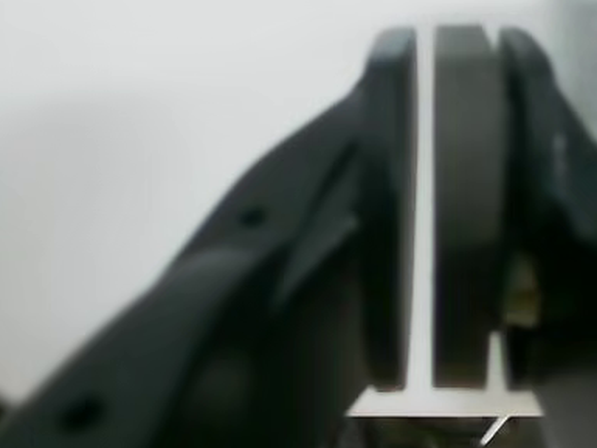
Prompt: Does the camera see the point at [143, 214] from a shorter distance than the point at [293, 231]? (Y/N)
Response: N

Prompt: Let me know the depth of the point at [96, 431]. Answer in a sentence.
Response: I'd say 6.6 centimeters.

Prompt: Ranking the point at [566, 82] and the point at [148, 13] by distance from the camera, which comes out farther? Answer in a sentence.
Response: It's the point at [148, 13].

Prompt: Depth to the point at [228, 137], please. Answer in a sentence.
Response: It's 25.6 centimeters away.

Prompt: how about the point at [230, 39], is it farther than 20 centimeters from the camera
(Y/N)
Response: Y

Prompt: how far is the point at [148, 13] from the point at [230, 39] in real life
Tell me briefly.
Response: Best guess: 3.0 centimeters.

